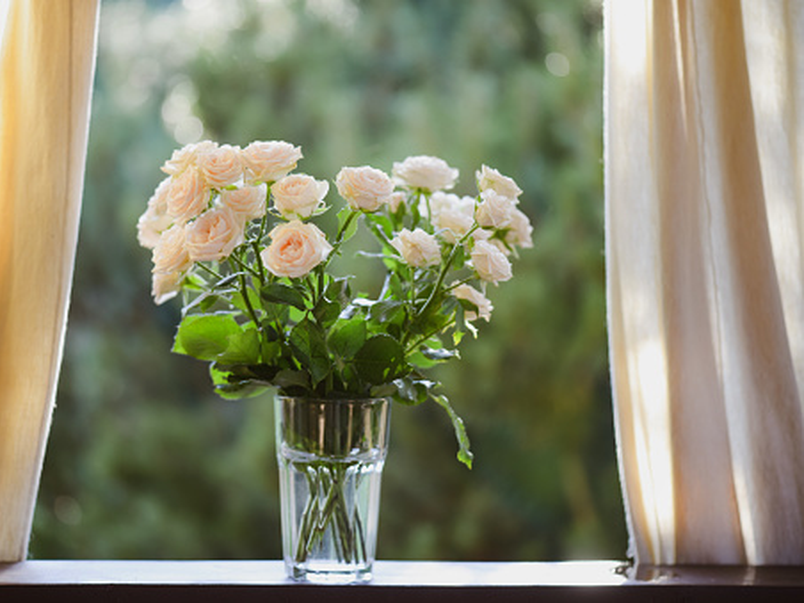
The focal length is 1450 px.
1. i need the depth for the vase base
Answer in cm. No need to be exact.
Roughly 117cm.
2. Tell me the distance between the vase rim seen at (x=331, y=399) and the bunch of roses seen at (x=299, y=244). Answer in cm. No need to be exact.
It comes to 13cm.
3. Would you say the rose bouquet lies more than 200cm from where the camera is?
No.
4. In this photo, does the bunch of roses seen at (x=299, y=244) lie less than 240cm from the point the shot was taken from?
Yes.
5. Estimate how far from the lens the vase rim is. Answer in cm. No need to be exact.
Around 114cm.
